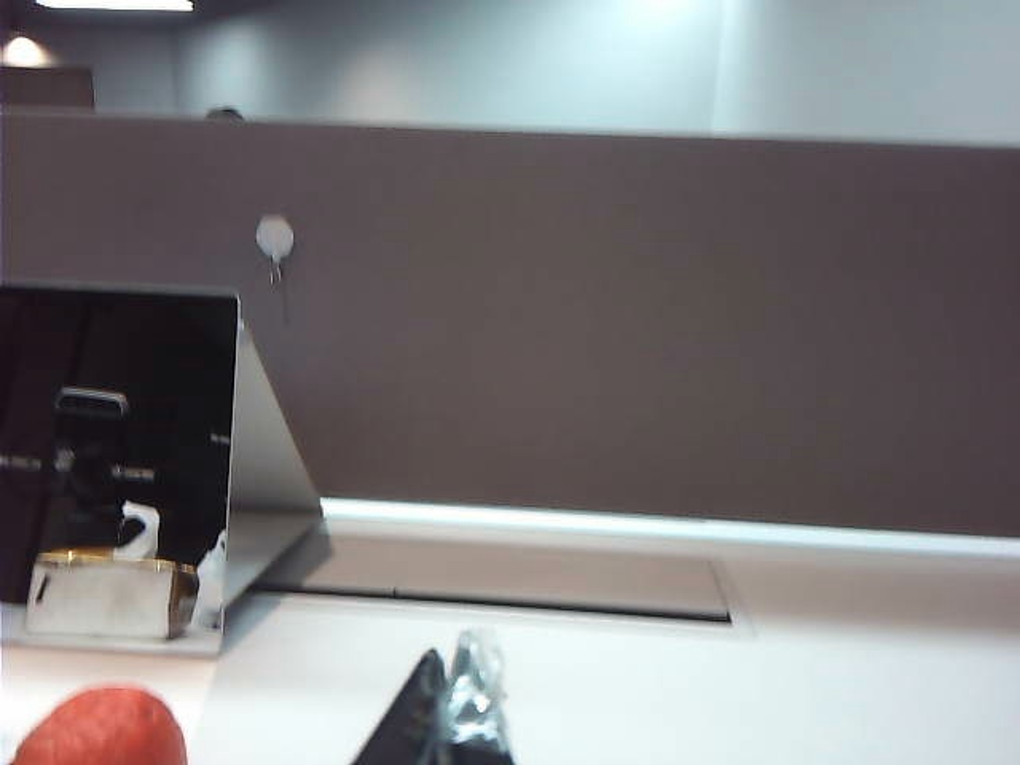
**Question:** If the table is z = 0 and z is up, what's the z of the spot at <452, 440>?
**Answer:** Measured up from the table, the spot at <452, 440> is at 8.2 centimeters.

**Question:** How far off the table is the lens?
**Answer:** The camera is 29.3 centimeters above the table.

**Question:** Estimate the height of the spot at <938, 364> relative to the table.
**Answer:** The spot at <938, 364> is 17.4 centimeters above the table.

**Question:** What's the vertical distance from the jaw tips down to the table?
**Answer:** To bring its tips level with the table, the hand must descend 23.3 centimeters.

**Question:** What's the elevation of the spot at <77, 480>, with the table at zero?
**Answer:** Measured up from the table, the spot at <77, 480> is at 10.2 centimeters.

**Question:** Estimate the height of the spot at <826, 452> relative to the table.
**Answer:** Relative to the table, the height of the spot at <826, 452> is 9.2 centimeters.

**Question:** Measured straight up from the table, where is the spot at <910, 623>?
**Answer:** Relative to the table, the height of the spot at <910, 623> is 0.0 centimeters.

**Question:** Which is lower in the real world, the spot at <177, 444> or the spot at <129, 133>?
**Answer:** Of the spot at <177, 444> and the spot at <129, 133>, the spot at <177, 444> is lower.

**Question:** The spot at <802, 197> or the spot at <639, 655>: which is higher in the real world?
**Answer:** Of the spot at <802, 197> and the spot at <639, 655>, the spot at <802, 197> is higher.

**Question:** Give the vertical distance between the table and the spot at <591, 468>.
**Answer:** The spot at <591, 468> is 6.3 centimeters above the table.

